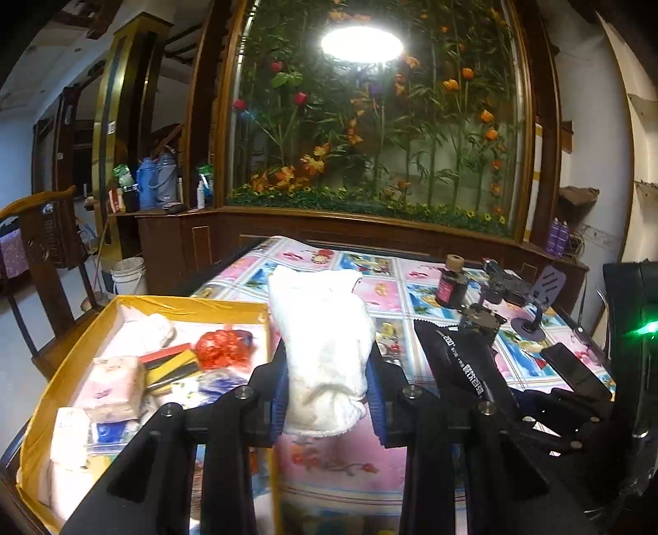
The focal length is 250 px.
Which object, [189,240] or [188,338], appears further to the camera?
[189,240]

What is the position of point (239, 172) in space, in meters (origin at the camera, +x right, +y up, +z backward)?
(-0.543, 0.641, -1.388)

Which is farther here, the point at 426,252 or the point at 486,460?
the point at 426,252

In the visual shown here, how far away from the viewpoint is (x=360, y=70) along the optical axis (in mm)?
1031

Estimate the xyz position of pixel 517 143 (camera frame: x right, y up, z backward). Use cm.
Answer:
(114.7, 80.5, -104.6)

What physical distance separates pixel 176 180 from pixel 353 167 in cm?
113.6

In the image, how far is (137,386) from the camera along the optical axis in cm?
16.2

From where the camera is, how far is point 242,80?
1151mm

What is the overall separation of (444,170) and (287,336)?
145.6 centimetres

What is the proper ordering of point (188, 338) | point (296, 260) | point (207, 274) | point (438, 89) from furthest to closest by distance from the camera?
point (438, 89)
point (296, 260)
point (207, 274)
point (188, 338)

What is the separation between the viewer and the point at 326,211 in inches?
52.28

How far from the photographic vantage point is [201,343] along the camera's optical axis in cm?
24.7

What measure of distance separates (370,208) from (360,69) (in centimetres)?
82.3

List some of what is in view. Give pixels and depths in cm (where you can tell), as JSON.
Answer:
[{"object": "white towel", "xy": [323, 346], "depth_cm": 10.3}, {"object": "yellow box", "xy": [54, 395]}]

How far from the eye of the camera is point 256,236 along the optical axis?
4.667 ft

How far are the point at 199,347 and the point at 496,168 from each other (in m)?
1.629

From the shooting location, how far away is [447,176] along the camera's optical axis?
1245 millimetres

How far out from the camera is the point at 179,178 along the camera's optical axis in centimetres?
136.6
